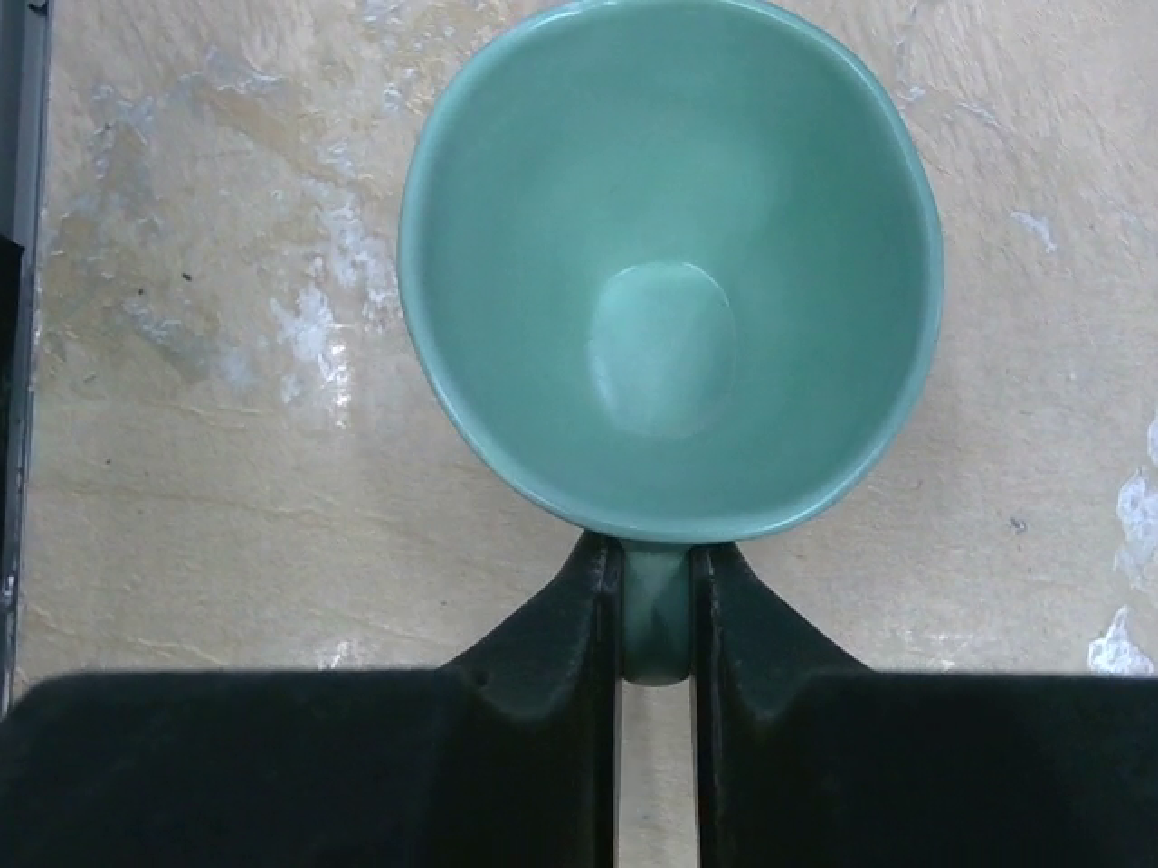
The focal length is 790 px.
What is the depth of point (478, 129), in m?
0.13
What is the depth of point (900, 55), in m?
0.20
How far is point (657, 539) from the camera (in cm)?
11.5
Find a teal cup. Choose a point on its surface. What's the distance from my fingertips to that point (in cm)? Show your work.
Where the fingertips would meet: at (657, 527), depth ≈ 15.0 cm
Teal cup: at (675, 245), depth ≈ 16.9 cm
Ahead = object depth − fingertip depth = 16.9 − 15.0 = 1.9 cm
Right of the fingertips ≈ 0.4 cm
Down from the fingertips ≈ -5.9 cm
Total distance = √(ahead² + right² + down²) = √(1.9² + 0.4² + (-5.9)²) = 6.2 cm
